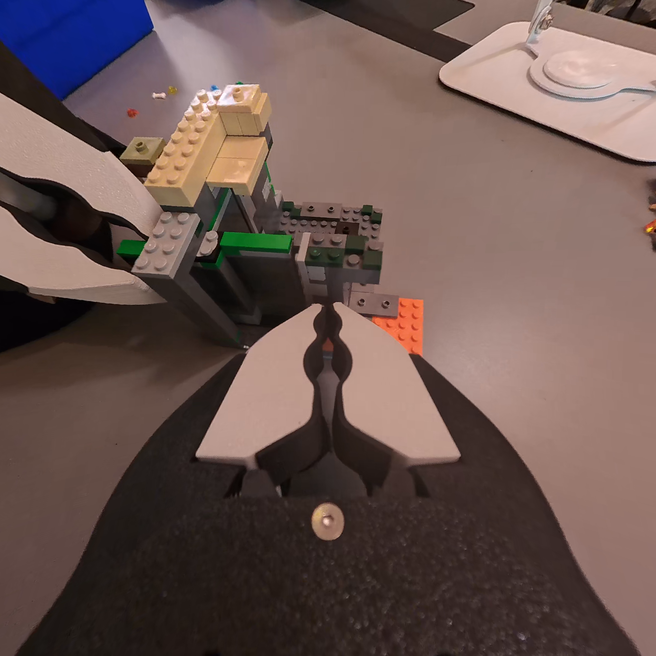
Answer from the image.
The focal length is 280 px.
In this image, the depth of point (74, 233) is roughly 17cm.
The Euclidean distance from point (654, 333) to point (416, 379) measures 19cm.
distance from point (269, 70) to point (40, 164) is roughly 33cm
